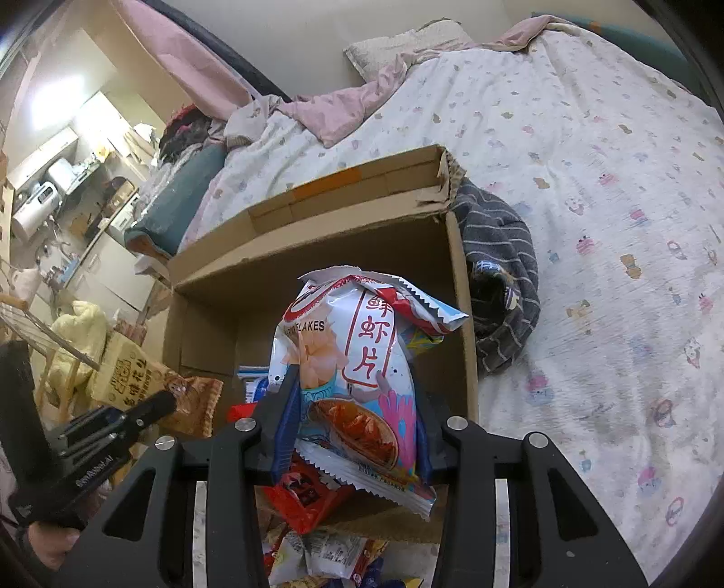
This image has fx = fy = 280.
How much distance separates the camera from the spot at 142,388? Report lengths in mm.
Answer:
167 millimeters
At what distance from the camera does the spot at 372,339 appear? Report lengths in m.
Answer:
0.099 meters
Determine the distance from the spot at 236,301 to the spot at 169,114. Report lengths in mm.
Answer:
1550 millimeters
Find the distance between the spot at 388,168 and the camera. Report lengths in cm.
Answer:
30.5 centimeters
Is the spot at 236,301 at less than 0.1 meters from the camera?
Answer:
no
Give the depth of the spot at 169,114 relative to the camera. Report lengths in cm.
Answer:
103.8 centimeters
